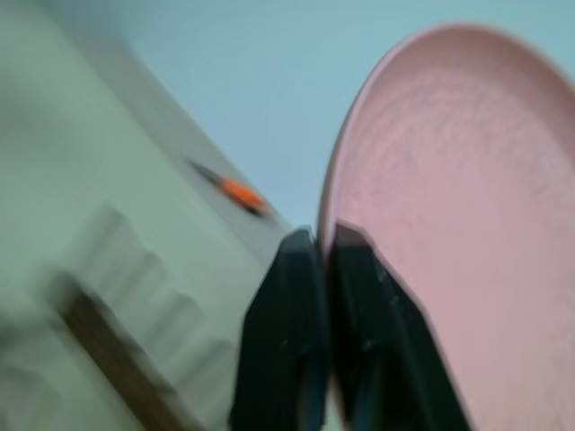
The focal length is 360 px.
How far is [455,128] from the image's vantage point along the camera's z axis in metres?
0.151

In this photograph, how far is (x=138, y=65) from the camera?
0.789 meters

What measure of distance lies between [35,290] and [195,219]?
0.234 meters

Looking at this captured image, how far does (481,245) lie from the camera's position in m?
0.147

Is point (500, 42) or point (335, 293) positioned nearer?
point (335, 293)

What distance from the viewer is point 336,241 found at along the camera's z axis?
0.264 feet

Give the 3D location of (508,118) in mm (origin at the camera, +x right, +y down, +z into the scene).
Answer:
(105, -45, 164)

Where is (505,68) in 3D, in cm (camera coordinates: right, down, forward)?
(9.9, -6.5, 15.7)

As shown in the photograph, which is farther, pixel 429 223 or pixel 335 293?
pixel 429 223

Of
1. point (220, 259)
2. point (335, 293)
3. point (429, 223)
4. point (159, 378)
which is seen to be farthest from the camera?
point (220, 259)

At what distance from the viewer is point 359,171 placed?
4.84 inches

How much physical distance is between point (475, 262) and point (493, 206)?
0.100ft

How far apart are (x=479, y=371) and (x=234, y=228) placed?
441 mm

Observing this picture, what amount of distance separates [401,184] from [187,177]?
18.67 inches

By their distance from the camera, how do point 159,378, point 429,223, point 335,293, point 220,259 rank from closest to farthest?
point 335,293
point 429,223
point 159,378
point 220,259

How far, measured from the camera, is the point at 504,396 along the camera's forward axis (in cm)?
13.2

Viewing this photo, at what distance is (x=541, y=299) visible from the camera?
0.153 metres

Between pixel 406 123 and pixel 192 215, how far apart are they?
0.391m

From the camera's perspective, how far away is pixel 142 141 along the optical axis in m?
0.546

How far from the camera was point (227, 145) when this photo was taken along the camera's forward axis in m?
0.735

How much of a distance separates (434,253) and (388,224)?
0.024 meters

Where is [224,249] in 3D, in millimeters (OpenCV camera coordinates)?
(-79, 46, 476)

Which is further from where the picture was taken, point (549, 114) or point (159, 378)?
point (159, 378)
